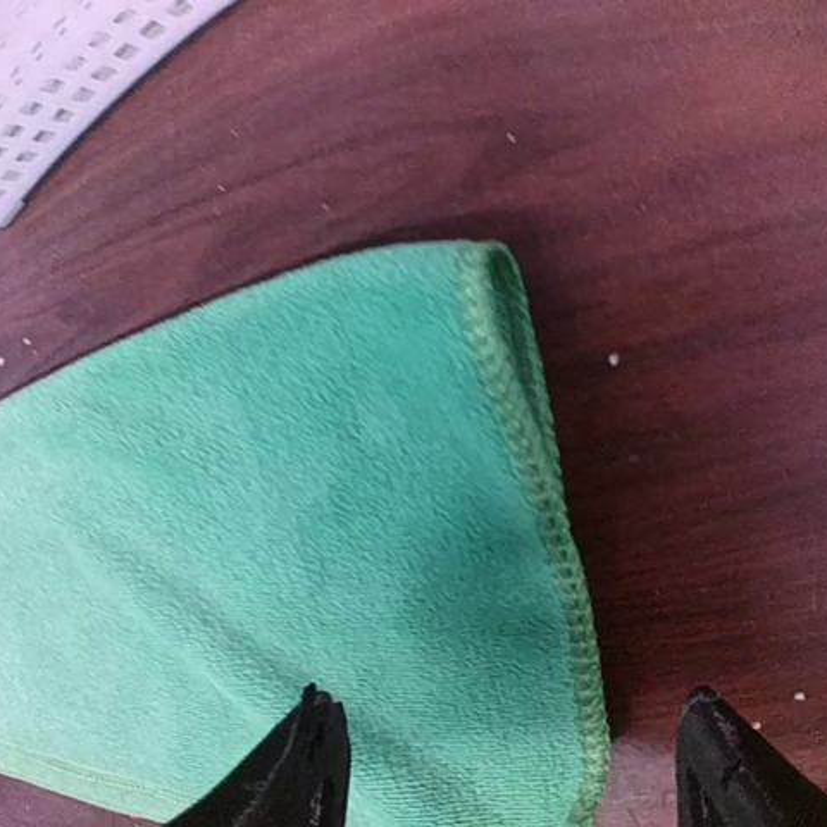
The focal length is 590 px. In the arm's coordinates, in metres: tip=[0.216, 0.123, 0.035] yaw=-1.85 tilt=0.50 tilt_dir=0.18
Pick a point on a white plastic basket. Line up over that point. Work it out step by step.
White plastic basket: at (45, 78)
Where the gripper would land: (536, 669)
Offset right in the picture: about -0.129 m
Offset up in the picture: about 0.153 m
Picture right, in the arm's axes = (cos(yaw), sin(yaw)) = (cos(-1.85), sin(-1.85)) = (-0.276, -0.961)
Picture up, in the arm's axes = (-sin(yaw), cos(yaw)) = (0.961, -0.276)
Move = offset right * picture right + offset up * picture up = -0.129 * (-0.276, -0.961) + 0.153 * (0.961, -0.276) = (0.183, 0.082) m
Goal = tip + move = (0.216, 0.123) + (0.183, 0.082) = (0.399, 0.205) m
Length of the move = sqrt(0.183^2 + 0.082^2) = 0.201 m
Already lined up (within 0.02 m)? 0.201 >= 0.02, so no
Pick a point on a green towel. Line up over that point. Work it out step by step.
Green towel: at (293, 486)
Where the gripper would land: (536, 669)
Offset right in the picture: about -0.057 m
Offset up in the picture: about 0.039 m
Picture right, in the arm's axes = (cos(yaw), sin(yaw)) = (cos(-1.85), sin(-1.85)) = (-0.276, -0.961)
Picture up, in the arm's axes = (-sin(yaw), cos(yaw)) = (0.961, -0.276)
Move = offset right * picture right + offset up * picture up = -0.057 * (-0.276, -0.961) + 0.039 * (0.961, -0.276) = (0.053, 0.044) m
Goal = tip + move = (0.216, 0.123) + (0.053, 0.044) = (0.269, 0.167) m
Length of the move = sqrt(0.053^2 + 0.044^2) = 0.069 m
Already lined up (within 0.02 m)? 0.069 >= 0.02, so no
